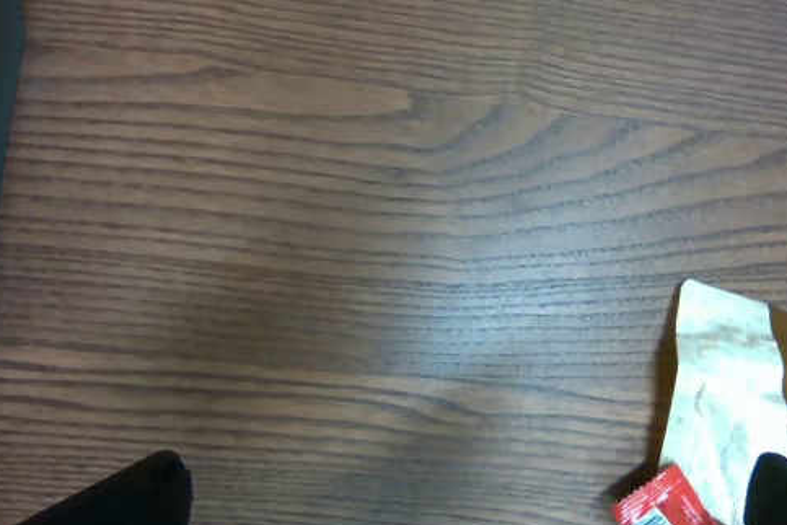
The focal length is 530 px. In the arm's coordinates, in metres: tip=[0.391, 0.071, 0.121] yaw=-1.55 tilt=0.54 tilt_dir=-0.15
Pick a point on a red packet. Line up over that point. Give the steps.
Red packet: pixel (663, 519)
Where the gripper would land: (427, 399)
Offset right in the image ≈ 0.095 m
Offset up in the image ≈ -0.046 m
Image right, in the arm's axes = (cos(yaw), sin(yaw)) = (cos(-1.55), sin(-1.55)) = (0.021, -1.000)
Image up, in the arm's axes = (-sin(yaw), cos(yaw)) = (1.000, 0.021)
Move = offset right × image right + offset up × image up = 0.095 × (0.021, -1.000) + (-0.046) × (1.000, 0.021) = (-0.044, -0.096) m
New position = tip + move = (0.391, 0.071) + (-0.044, -0.096) = (0.347, -0.025) m
Length of the move = √((-0.044)² + (-0.096)²) = 0.106 m
Lined up before the move (within 0.02 m)? 0.106 ≥ 0.02, so no
